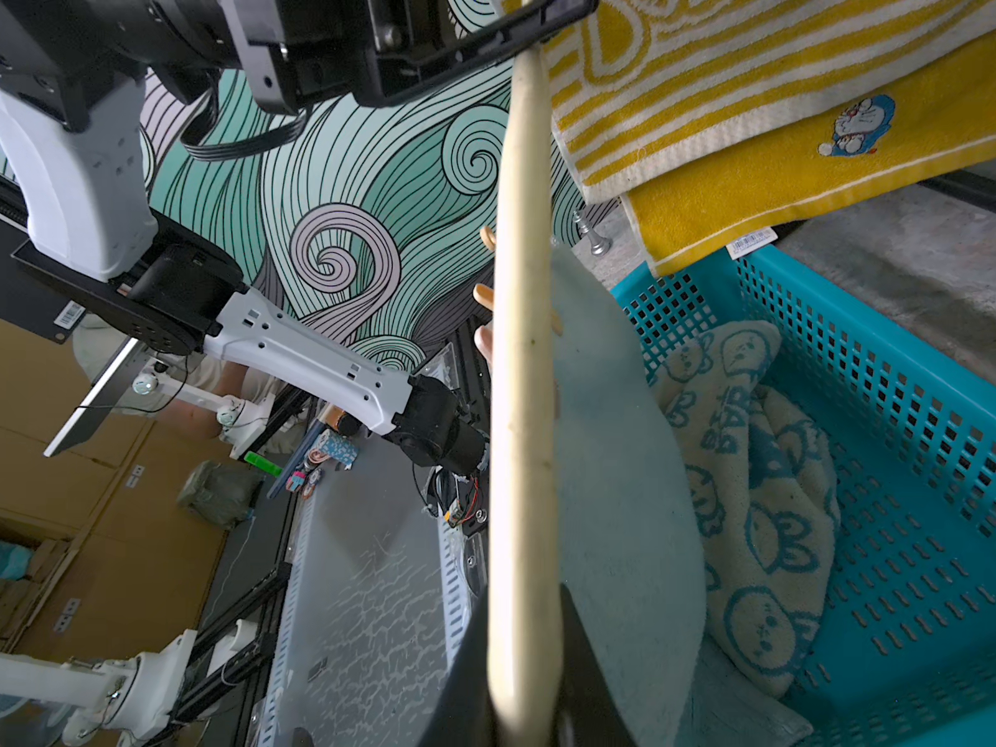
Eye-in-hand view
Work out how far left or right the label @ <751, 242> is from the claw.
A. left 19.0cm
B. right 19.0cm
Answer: B
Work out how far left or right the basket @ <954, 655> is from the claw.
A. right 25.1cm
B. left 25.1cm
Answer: A
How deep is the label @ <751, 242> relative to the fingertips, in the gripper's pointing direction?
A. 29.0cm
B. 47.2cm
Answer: A
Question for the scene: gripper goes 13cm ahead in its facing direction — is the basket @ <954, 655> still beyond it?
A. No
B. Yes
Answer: A
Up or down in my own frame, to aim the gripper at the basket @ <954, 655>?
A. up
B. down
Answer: B
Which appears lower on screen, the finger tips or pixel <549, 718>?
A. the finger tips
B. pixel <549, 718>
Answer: B
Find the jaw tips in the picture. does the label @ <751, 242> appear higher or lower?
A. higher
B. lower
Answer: A
